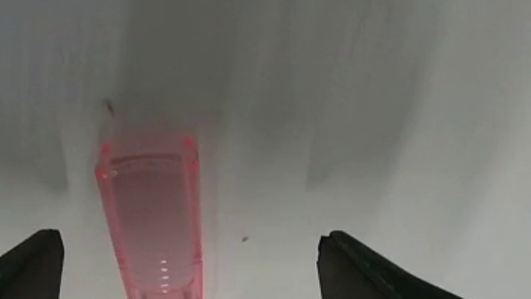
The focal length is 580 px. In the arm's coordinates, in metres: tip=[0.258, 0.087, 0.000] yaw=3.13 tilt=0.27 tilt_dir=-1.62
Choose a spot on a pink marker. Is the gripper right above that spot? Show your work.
Pink marker: at (148, 175)
Where the gripper would land: (187, 218)
Offset right in the image ≈ -0.011 m
Offset up in the image ≈ 0.014 m
Image right, in the arm's axes = (cos(yaw), sin(yaw)) = (cos(3.13), sin(3.13)) = (-1.000, 0.012)
Image up, in the arm's axes = (-sin(yaw), cos(yaw)) = (-0.012, -1.000)
Move = offset right · image right + offset up · image up = -0.011 · (-1.000, 0.012) + 0.014 · (-0.012, -1.000) = (0.011, -0.014) m
Target = tip + move = (0.258, 0.087) + (0.011, -0.014) = (0.269, 0.073) m
Distance to move = √(0.011² + (-0.014)²) = 0.018 m
Lined up (within 0.02 m)? 0.018 < 0.02, so yes
